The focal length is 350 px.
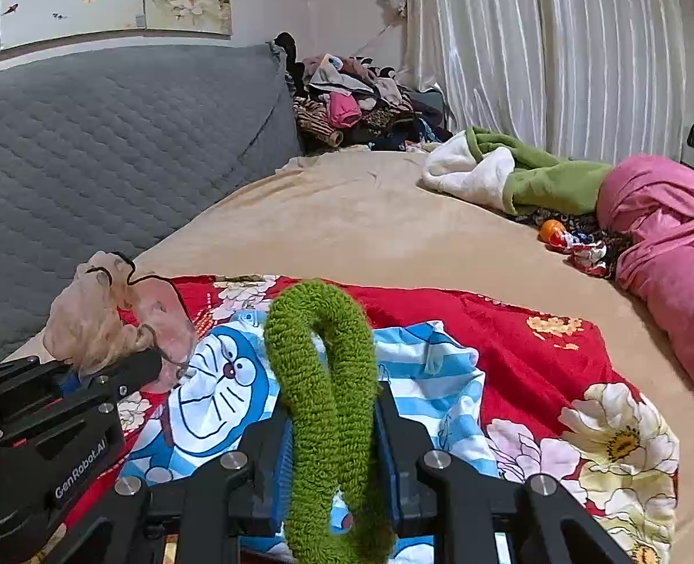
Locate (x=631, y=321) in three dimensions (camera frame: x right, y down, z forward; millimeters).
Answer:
(468, 55, 436)

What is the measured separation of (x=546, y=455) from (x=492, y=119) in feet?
7.654

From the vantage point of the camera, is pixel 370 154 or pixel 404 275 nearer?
pixel 404 275

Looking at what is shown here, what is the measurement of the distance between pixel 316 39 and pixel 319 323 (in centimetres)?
267.5

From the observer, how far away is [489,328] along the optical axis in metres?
0.417

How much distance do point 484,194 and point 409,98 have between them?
1.433m

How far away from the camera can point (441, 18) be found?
179.7 cm

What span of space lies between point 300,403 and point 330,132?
1.670 meters

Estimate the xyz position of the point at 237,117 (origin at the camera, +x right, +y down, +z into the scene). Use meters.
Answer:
(-0.404, -0.623, 1.181)

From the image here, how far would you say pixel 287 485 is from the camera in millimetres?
81

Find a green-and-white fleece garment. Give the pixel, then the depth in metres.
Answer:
(513,177), 0.807 metres

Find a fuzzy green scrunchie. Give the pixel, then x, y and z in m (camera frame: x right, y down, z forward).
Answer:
(323,417), at (-0.007, 0.039, 0.096)

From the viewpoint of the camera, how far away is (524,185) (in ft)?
2.491

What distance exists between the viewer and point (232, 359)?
1.284 ft

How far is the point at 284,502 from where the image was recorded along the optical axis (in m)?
0.073

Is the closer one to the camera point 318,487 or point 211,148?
point 318,487

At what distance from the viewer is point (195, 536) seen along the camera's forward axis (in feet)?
0.155

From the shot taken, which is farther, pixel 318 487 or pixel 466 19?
pixel 466 19

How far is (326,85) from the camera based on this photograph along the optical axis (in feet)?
5.444

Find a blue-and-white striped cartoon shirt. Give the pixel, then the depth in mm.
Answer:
(226, 389), 382 mm
